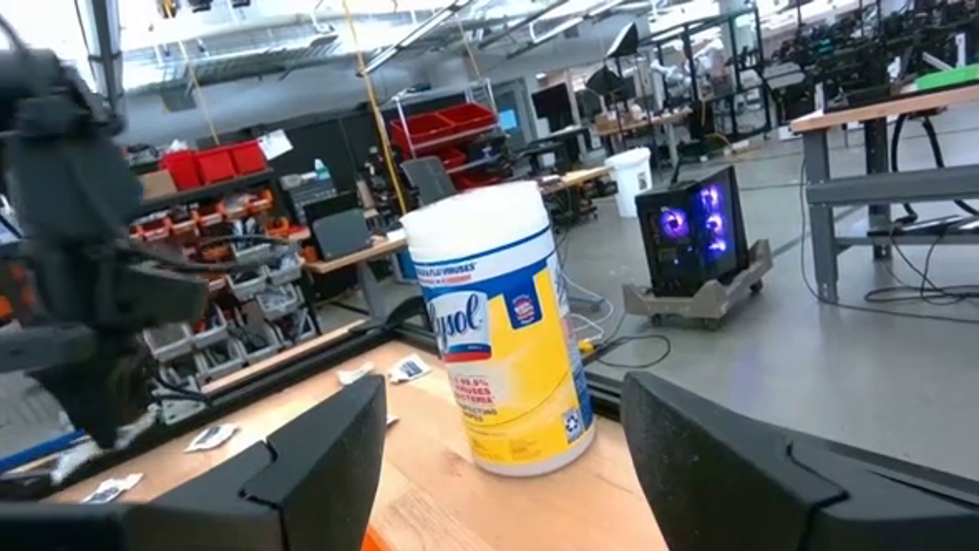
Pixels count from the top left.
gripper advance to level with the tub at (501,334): 25 cm.
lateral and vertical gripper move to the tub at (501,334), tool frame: 2 cm to the right / 10 cm down.
